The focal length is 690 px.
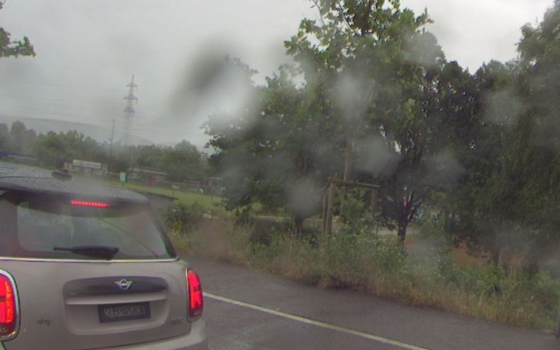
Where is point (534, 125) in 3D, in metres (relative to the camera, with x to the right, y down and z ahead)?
(12.01, -2.26, 31.10)

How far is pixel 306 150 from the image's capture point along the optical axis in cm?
4679

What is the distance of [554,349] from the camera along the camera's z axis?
684 centimetres

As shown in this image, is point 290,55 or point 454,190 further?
point 454,190

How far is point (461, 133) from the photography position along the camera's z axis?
41.7m

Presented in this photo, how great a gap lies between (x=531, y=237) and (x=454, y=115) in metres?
8.55

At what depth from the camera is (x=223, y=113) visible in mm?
46061

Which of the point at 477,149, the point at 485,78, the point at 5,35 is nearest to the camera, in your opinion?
the point at 5,35

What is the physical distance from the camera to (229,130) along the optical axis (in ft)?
148

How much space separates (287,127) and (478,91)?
42.7 ft

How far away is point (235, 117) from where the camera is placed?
151ft

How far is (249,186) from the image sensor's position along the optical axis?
4214 centimetres

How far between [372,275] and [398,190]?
33.4 metres

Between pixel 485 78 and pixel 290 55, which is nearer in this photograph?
pixel 290 55

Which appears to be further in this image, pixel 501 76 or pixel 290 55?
pixel 501 76

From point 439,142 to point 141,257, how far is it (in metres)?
37.3

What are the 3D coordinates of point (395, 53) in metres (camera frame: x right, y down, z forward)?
(1.96, -1.96, 11.38)

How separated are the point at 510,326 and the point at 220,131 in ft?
122

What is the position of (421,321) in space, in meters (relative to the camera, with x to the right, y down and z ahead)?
(1.65, 1.64, 7.78)

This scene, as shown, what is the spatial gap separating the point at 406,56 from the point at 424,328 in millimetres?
6337

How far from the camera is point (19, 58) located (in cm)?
1817

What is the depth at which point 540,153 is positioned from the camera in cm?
3168

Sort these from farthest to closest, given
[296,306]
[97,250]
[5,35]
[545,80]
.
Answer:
[545,80] > [5,35] > [296,306] > [97,250]
